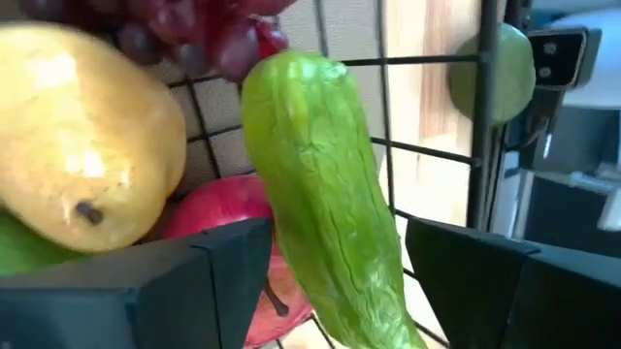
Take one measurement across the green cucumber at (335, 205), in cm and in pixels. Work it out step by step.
Physical size ≈ 3.3 cm
Endpoints: (275, 222), (382, 192)
Apparent size = √((382 − 275)² + (222 − 192)²) = 111 px
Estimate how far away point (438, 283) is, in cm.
8.1
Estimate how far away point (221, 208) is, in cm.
12.8
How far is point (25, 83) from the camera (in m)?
0.085
